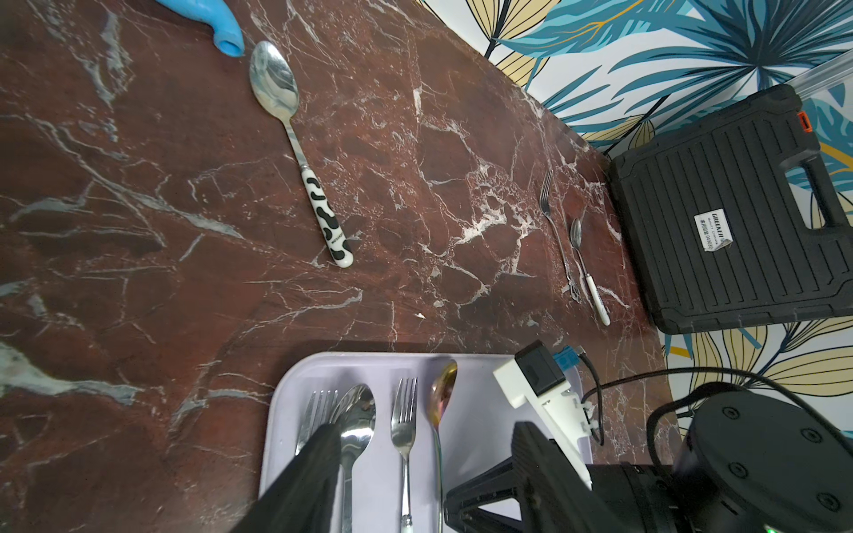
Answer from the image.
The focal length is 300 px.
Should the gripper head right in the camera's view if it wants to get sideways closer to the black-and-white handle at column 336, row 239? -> No.
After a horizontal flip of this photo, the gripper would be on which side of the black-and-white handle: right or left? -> Left.
